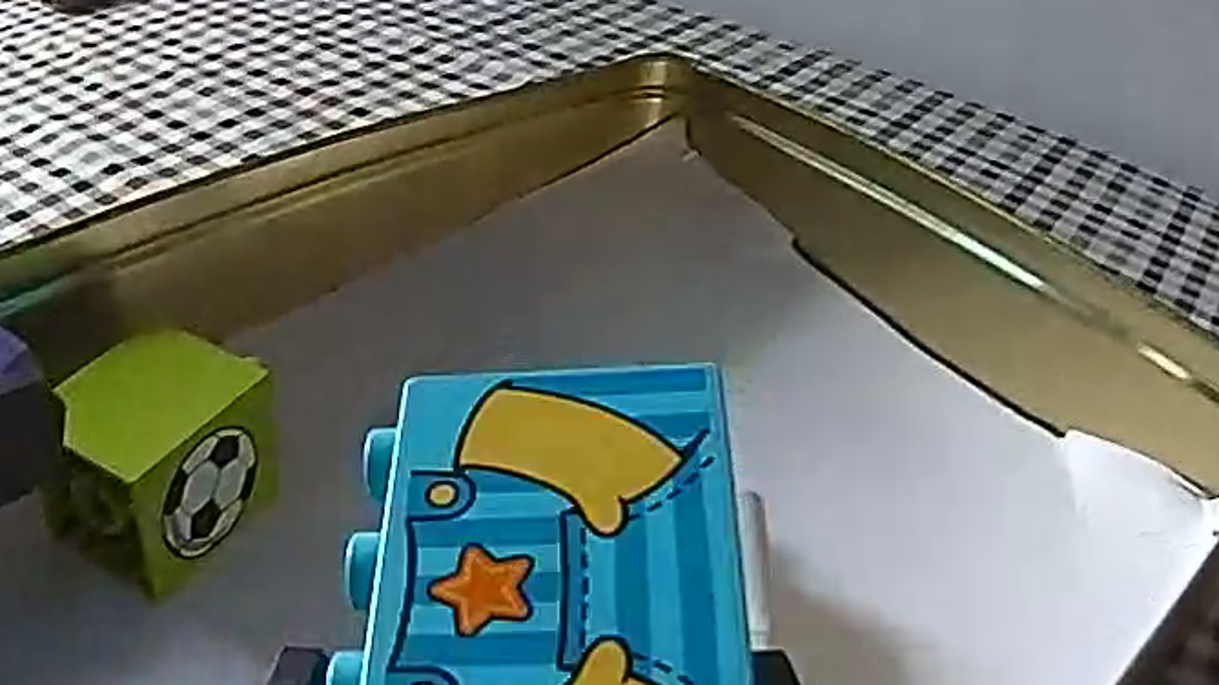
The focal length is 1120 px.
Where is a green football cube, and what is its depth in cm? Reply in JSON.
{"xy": [172, 456], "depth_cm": 18.4}
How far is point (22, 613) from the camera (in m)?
0.189
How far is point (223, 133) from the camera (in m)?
0.359
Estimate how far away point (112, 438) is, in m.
0.184
